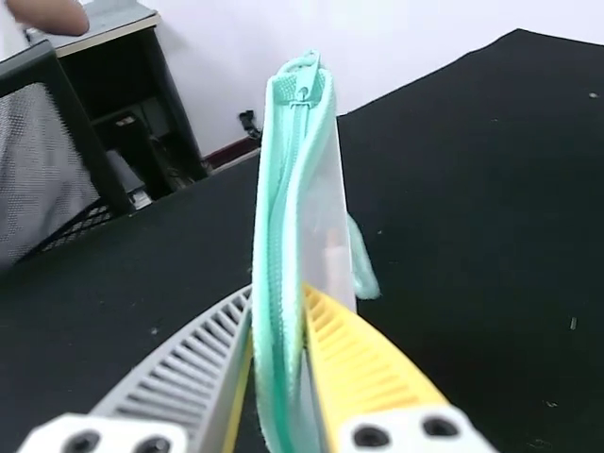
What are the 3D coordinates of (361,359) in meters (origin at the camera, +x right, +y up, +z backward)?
(0.016, -0.031, -0.097)

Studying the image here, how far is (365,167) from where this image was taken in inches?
19.41

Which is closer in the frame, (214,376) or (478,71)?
(214,376)

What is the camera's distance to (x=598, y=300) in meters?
0.315

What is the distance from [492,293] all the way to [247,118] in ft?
4.790

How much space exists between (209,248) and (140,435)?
1.206ft

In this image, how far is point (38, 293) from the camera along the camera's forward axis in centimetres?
42.9

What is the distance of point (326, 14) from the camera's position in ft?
3.785

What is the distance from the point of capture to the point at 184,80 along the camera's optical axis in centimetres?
154.6

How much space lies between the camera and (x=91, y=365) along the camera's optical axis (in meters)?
0.352

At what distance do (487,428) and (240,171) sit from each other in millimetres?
377

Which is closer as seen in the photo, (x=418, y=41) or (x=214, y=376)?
(x=214, y=376)

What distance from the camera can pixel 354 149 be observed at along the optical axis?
525mm

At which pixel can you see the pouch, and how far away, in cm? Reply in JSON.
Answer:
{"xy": [294, 188], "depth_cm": 13.6}

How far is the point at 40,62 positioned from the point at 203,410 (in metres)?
0.580

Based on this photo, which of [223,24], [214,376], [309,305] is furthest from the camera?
[223,24]

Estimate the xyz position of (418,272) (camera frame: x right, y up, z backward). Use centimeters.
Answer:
(10.7, -4.4, -36.4)

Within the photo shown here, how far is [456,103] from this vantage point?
0.561 metres

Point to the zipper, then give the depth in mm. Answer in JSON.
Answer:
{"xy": [275, 282], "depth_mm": 125}
